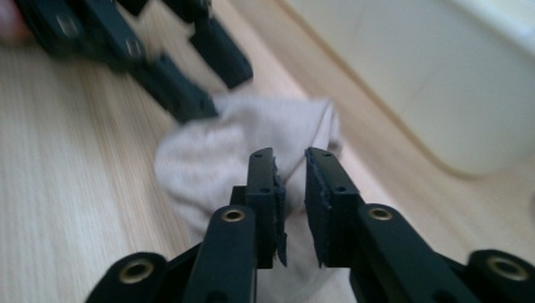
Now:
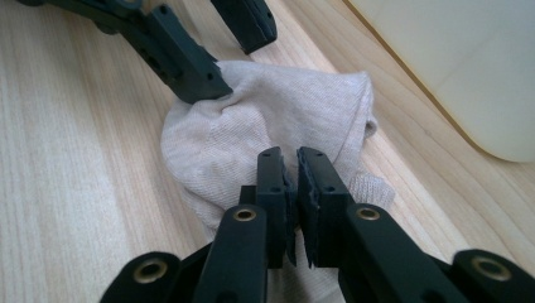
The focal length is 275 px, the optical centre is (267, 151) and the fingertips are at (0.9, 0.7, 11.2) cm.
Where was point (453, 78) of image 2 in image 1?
[413, 106]
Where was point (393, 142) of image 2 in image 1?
[364, 162]
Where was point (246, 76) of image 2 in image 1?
[230, 105]
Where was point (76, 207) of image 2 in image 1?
[85, 230]
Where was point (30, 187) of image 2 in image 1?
[45, 213]
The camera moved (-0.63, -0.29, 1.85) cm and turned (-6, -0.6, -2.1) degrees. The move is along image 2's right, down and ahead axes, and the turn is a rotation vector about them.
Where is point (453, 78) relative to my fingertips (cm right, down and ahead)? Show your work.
Same point in image 1: (413, 106)
Lens distortion: small
Without the rotation = (413, 106) rotated by (6, 0.6, 2.1) degrees = (422, 81)
Disparity in x = 422 - 453 = -31 px
Pixels from centre = 422 - 267 = 155 px
Depth = (focal length * move right - pixels from centre * move ahead) / disparity = (275 * (-0.63) - 155 * 1.85) / (-31) = (-173.25 - 286.75) / (-31) = -460 / (-31) = 14.8 cm
Right of the camera = (x - centre x) * depth / focal length = (453 - 267) * 14.8 / 275 = 10.0 cm
Down from the camera = (y - centre y) * depth / focal length = (78 - 151) * 14.8 / 275 = -3.9 cm
From the fingertips = (right, down, depth) - fingertips = (10.0, -3.9, 14.8) - (0.9, 0.7, 11.2) = (9.1, -4.6, 3.6) cm
Would closing now pinch that exact spot? no
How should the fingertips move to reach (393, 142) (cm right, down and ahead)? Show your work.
Same point in image 1: (364, 162)
Lens distortion: small
Without the rotation = (364, 162) rotated by (6, 0.6, 2.1) degrees = (367, 137)
Disparity in x = 367 - 393 = -26 px
Pixels from centre = 367 - 267 = 100 px
Depth = (focal length * move right - pixels from centre * move ahead) / disparity = (275 * (-0.63) - 100 * 1.85) / (-26) = (-173.25 - 185) / (-26) = -358.25 / (-26) = 13.8 cm
Right of the camera = (x - centre x) * depth / focal length = (393 - 267) * 13.8 / 275 = 6.3 cm
Down from the camera = (y - centre y) * depth / focal length = (142 - 151) * 13.8 / 275 = -0.5 cm
From the fingertips = (right, down, depth) - fingertips = (6.3, -0.5, 13.8) - (0.9, 0.7, 11.2) = (5.4, -1.2, 2.6) cm
Would closing now pinch that exact spot? no
